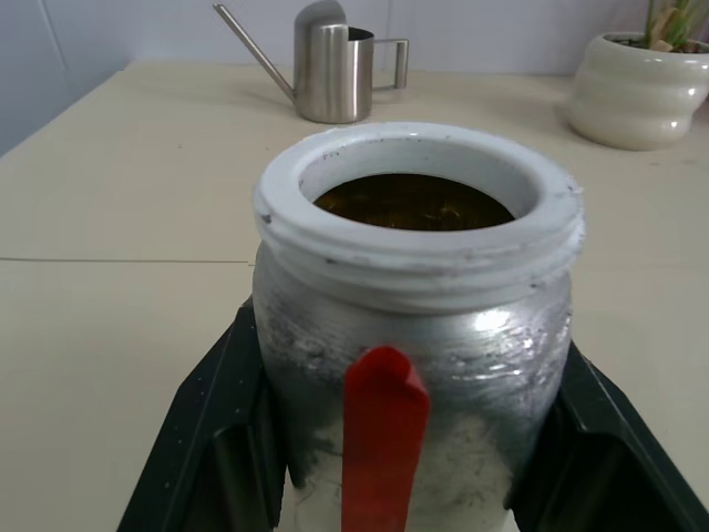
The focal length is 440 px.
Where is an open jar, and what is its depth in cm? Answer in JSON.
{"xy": [413, 331], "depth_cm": 5.3}
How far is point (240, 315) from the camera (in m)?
0.076
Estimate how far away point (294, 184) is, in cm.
6.0
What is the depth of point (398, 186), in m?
0.074
